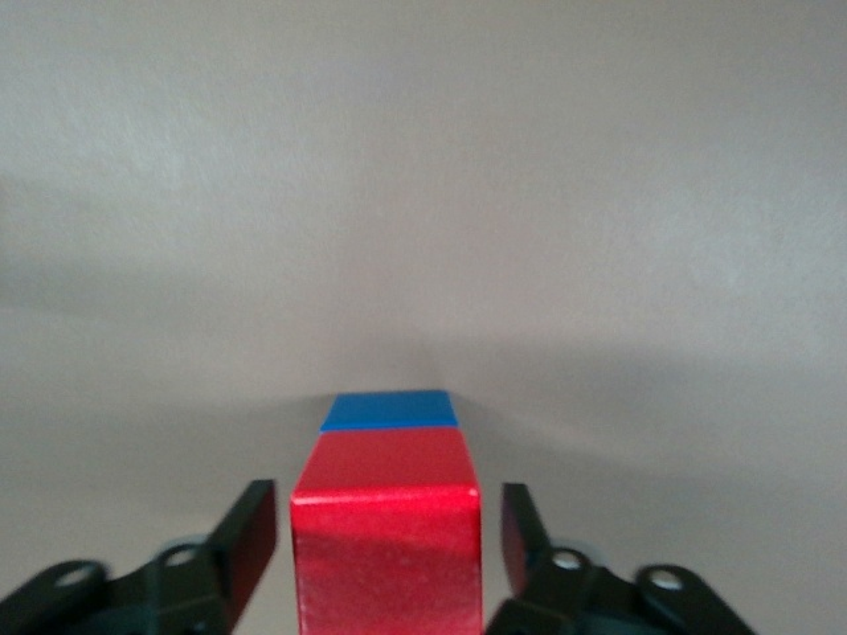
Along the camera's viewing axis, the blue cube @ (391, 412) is 19.2 cm out.
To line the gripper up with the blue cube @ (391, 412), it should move 0.2 cm to the left and 2.2 cm up.
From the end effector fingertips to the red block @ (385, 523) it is 3.6 cm.
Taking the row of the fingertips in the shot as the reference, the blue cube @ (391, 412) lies above it.
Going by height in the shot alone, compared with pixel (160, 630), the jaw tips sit higher.
